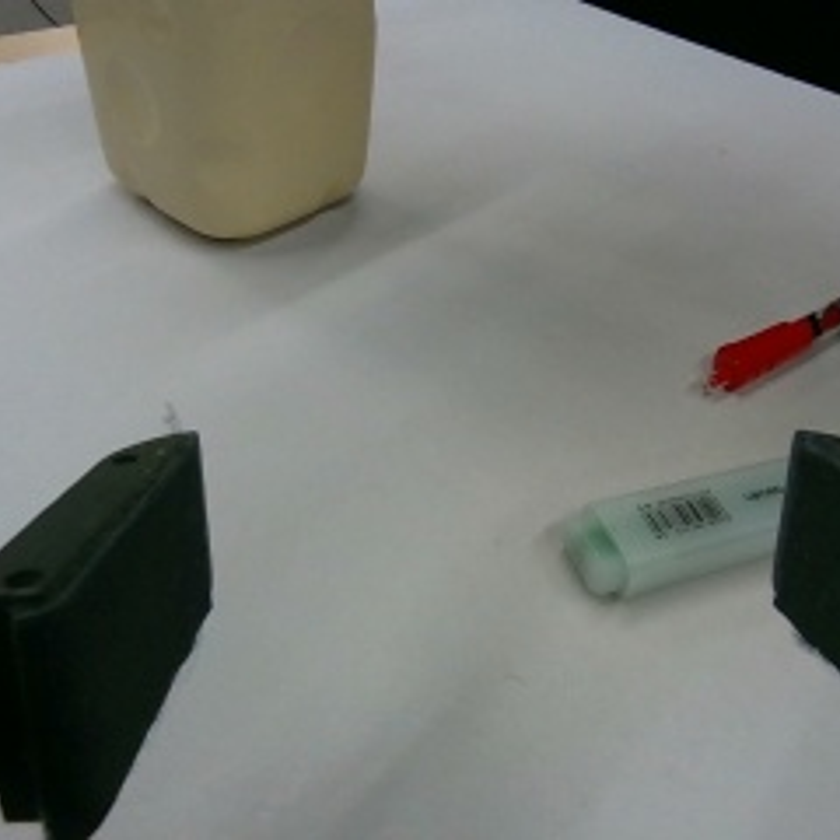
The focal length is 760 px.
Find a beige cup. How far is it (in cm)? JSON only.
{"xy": [225, 106], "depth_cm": 23.9}
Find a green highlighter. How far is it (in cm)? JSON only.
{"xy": [722, 516], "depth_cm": 19.3}
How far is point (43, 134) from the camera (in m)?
0.331
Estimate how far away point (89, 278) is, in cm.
25.9
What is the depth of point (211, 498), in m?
0.198
